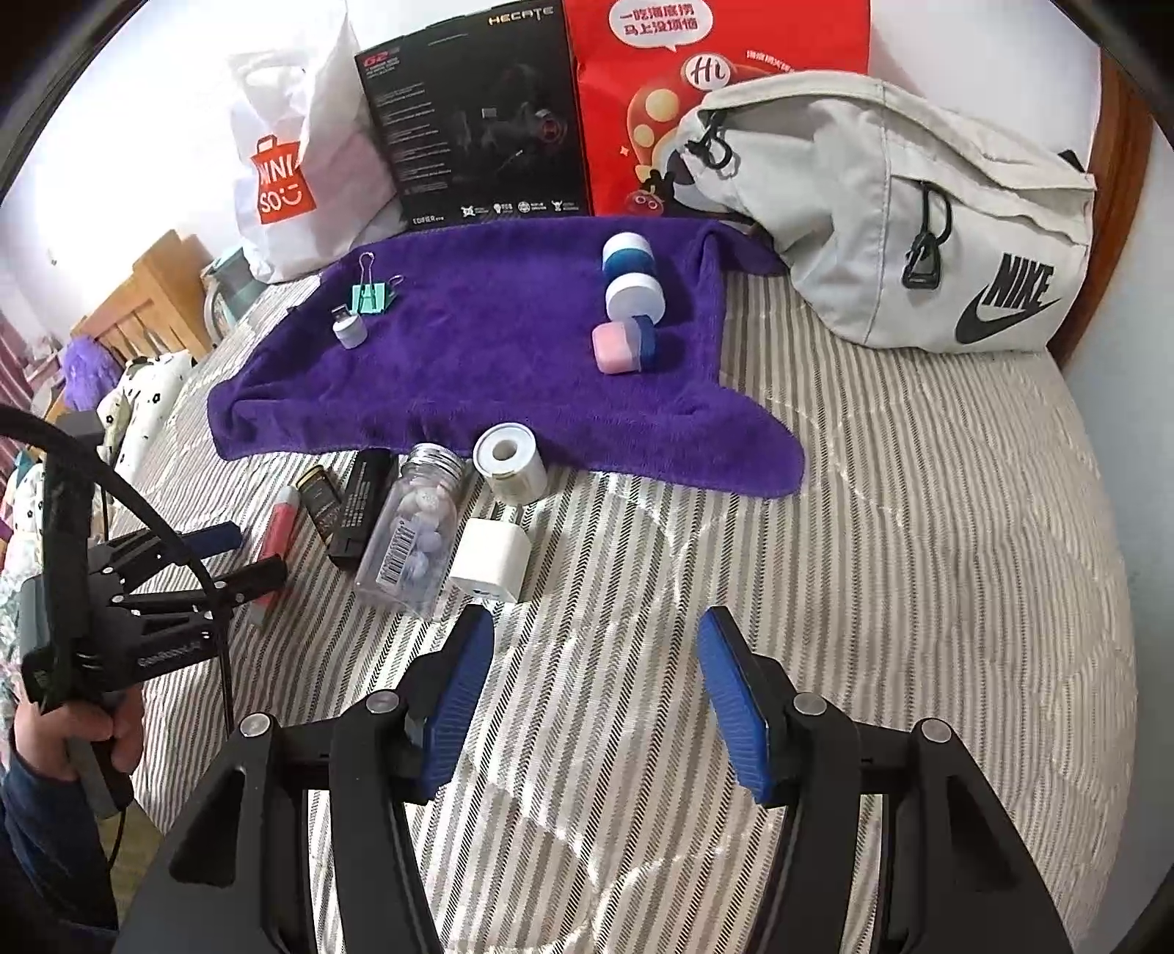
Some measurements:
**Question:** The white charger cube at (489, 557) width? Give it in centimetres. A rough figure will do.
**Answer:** I'd put it at 3 cm.

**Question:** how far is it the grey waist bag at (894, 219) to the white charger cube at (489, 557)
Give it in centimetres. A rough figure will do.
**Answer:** They're about 27 cm apart.

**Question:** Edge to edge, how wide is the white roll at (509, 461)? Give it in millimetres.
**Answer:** 27 mm wide.

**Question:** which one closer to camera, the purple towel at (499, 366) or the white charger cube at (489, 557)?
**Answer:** Going with the white charger cube.

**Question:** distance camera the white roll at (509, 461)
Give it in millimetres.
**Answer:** It's roughly 197 mm from the lens.

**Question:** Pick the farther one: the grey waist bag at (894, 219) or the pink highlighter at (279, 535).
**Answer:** My answer is the pink highlighter.

